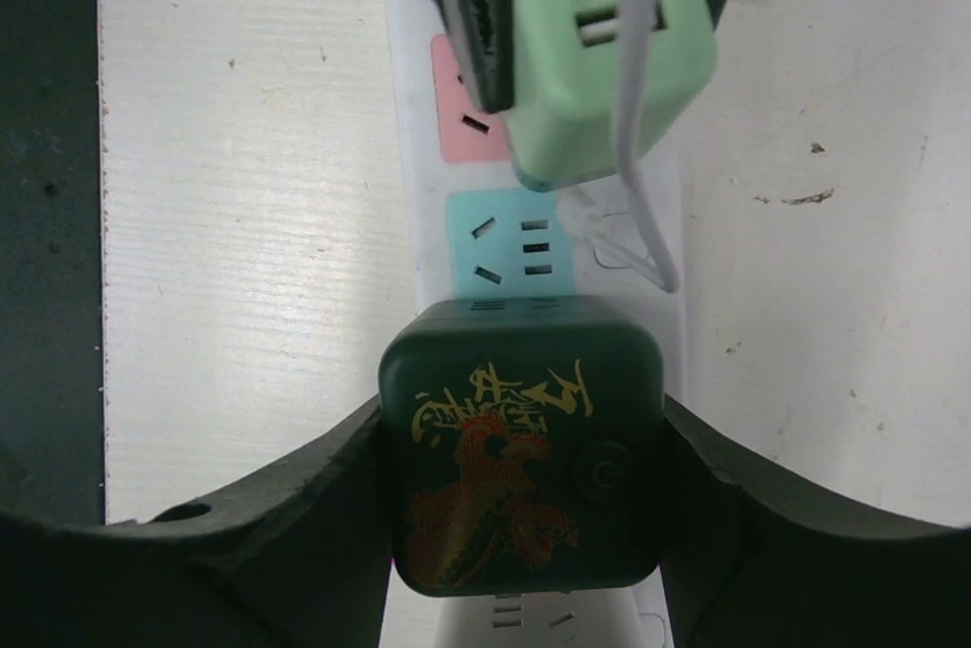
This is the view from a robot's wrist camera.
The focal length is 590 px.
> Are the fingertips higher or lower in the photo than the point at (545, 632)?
higher
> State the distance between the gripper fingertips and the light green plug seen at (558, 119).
8.3 centimetres
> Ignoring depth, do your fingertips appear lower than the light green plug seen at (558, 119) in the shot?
yes
